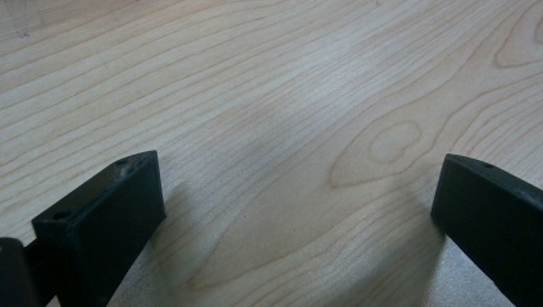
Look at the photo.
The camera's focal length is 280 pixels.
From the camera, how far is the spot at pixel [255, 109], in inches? ~4.5 in.
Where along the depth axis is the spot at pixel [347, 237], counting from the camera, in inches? ~3.7 in.
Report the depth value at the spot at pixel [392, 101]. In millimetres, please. ~117 mm.
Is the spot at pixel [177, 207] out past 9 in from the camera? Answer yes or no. No.
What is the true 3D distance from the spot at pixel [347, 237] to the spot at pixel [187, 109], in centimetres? ~8.0 cm.
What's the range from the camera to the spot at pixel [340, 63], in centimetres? ~12.6 cm.
